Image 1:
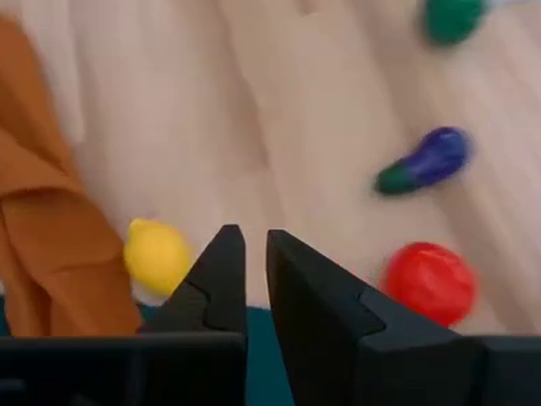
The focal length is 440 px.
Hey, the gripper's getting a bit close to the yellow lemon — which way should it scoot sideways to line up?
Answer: Left.
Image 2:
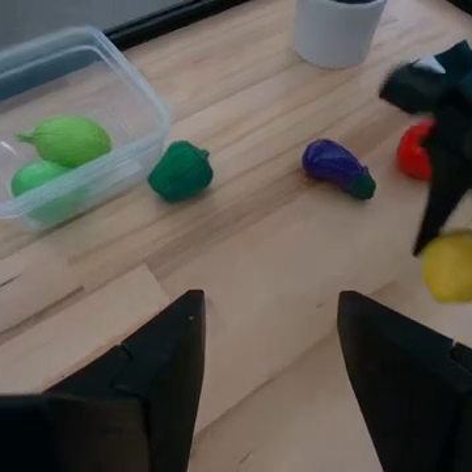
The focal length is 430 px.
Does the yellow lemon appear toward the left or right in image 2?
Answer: Right.
